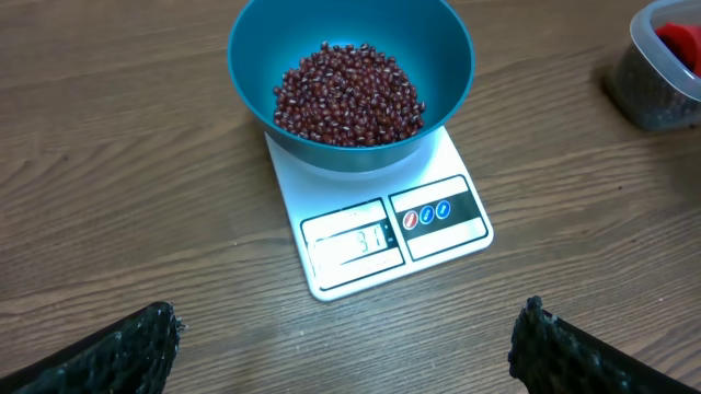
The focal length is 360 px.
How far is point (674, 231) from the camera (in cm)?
30.8
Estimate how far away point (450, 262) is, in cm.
28.7
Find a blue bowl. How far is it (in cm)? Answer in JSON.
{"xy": [414, 29], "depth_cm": 29.1}
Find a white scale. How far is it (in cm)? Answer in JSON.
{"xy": [388, 220], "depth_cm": 27.9}
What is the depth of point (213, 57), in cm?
36.6
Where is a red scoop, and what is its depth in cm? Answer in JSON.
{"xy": [680, 36], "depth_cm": 33.5}
